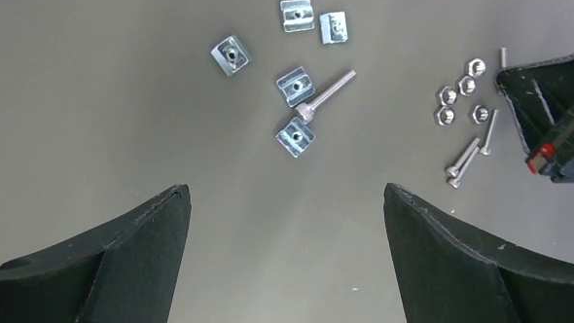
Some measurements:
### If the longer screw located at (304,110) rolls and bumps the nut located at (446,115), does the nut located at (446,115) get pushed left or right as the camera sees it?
right

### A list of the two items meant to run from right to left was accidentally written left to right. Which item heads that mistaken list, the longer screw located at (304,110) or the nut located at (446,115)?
the longer screw

